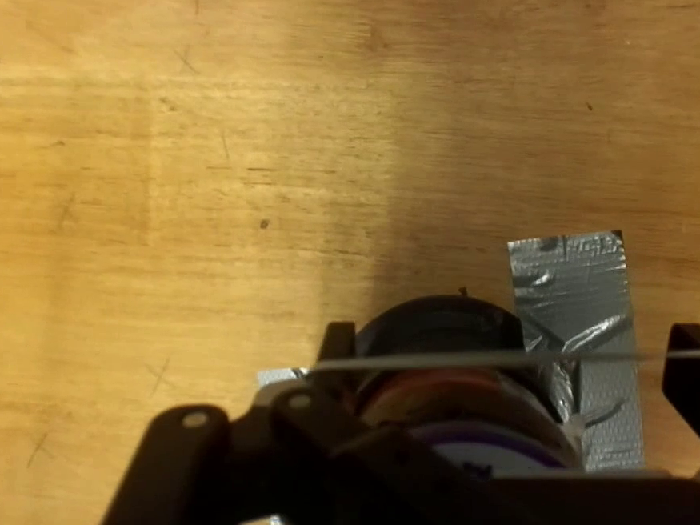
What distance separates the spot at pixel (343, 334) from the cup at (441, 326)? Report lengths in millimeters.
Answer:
Looks like 103 millimeters.
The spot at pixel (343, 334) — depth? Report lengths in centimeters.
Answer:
Looks like 14.8 centimeters.
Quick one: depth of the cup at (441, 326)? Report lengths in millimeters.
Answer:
I'd say 242 millimeters.
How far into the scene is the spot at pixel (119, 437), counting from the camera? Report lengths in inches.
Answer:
Estimated at 10.9 inches.
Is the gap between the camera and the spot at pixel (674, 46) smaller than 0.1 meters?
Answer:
No
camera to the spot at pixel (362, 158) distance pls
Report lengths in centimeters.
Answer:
The depth is 25.7 centimeters.
